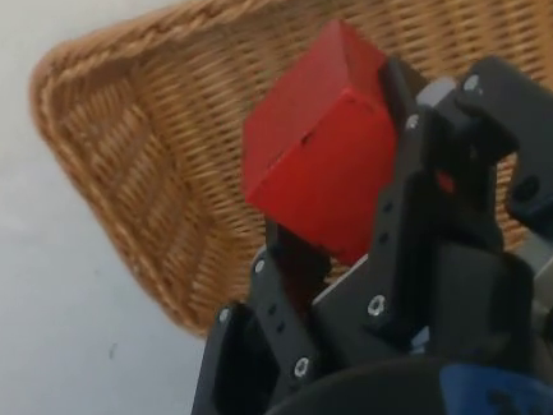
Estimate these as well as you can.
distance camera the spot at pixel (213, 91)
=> around 16.1 inches
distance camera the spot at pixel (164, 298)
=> around 16.9 inches
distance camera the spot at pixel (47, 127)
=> around 14.4 inches
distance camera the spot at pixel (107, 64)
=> around 14.5 inches
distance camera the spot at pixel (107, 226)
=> around 15.7 inches
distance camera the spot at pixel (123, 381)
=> around 22.0 inches
